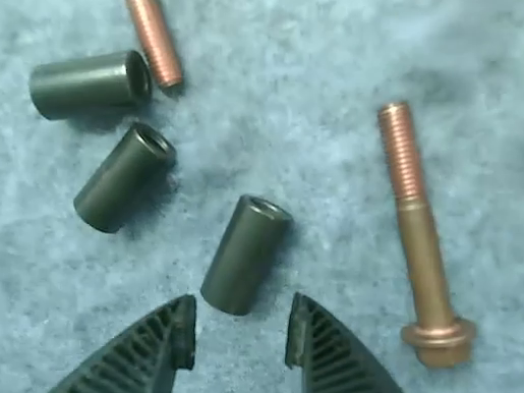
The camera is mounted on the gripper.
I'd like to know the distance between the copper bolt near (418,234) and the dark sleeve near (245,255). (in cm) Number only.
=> 4.9
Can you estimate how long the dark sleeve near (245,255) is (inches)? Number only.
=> 1.4
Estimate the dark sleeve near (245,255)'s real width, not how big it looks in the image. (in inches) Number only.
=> 0.7
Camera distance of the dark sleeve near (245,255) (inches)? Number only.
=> 5.4
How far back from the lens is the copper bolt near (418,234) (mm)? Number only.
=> 128
